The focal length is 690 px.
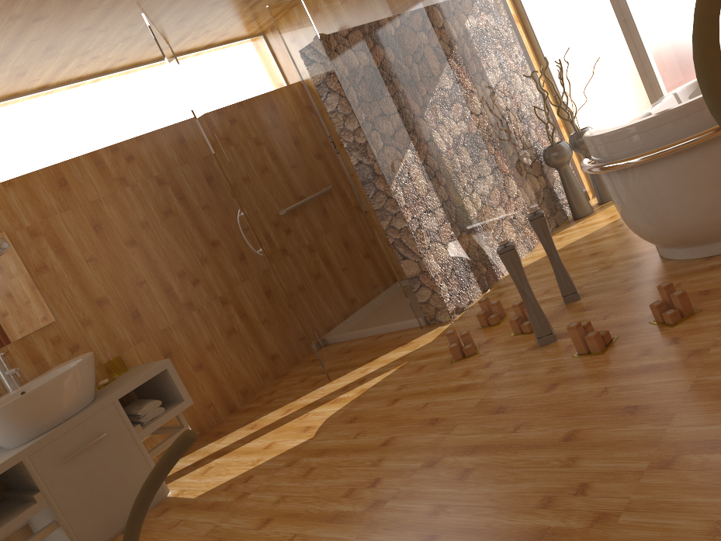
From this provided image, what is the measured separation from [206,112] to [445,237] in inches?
71.9

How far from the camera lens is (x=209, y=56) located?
15.9 feet

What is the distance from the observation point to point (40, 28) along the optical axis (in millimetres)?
3125

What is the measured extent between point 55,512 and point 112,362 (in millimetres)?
897

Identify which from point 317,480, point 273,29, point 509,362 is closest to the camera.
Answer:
point 317,480

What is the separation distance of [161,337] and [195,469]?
865 mm

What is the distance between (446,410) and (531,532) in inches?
39.0

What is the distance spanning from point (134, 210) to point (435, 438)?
2.41 m

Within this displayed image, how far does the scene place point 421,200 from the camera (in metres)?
3.89

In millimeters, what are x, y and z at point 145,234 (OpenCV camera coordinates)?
(-1272, -211, 4086)

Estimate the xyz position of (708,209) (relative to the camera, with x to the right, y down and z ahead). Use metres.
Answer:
(1.43, -0.25, 2.82)

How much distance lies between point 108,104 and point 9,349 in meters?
1.64

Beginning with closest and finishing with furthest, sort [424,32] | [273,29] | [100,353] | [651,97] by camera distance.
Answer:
[100,353]
[424,32]
[651,97]
[273,29]

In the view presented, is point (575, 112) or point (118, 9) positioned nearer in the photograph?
point (118, 9)

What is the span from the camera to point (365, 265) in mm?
5234

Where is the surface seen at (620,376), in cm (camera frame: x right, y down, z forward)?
(90, 37, 236)

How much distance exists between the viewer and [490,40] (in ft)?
15.5

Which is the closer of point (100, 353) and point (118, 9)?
point (118, 9)

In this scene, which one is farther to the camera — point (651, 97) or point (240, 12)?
point (651, 97)

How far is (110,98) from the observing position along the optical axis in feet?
14.0

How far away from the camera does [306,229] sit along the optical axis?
4921 mm

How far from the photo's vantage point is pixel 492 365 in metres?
3.00

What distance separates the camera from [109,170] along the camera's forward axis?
13.2 ft
